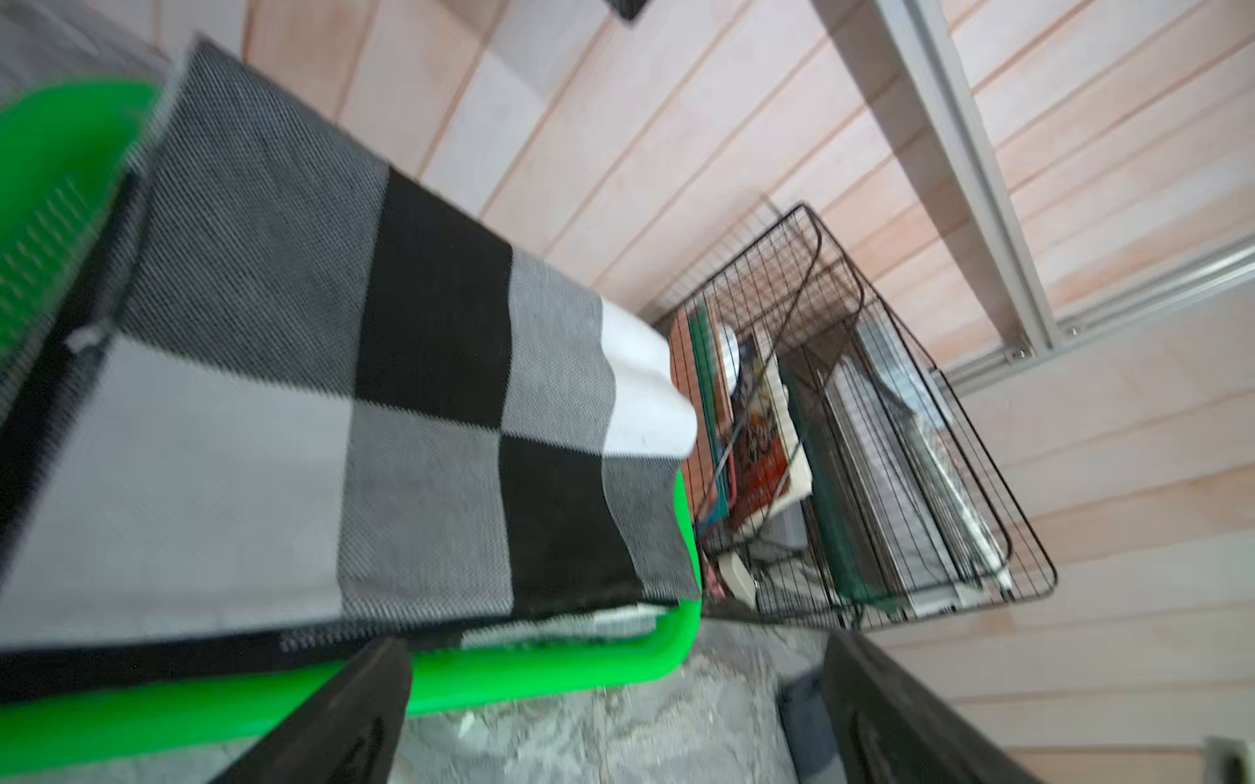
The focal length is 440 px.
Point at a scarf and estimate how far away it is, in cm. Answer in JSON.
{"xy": [304, 407], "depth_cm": 19.0}
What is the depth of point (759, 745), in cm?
42.2
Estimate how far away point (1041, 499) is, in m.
0.60
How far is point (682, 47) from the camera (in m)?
0.35
